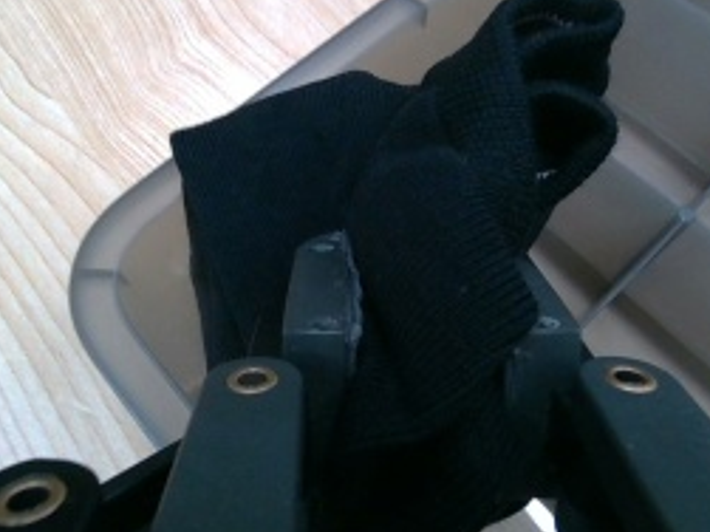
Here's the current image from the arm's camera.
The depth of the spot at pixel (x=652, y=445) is 6.1 cm.
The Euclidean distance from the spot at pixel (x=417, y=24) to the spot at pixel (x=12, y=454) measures 17.0 cm.
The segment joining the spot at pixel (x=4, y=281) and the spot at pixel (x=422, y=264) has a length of 17.8 cm.
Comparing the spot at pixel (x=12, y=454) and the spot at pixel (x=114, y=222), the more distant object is the spot at pixel (x=12, y=454).
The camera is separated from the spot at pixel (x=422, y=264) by 8.2 cm.
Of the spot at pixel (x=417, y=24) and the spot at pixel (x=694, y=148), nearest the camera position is the spot at pixel (x=417, y=24).
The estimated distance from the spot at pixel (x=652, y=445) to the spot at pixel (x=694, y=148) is 18.6 cm.
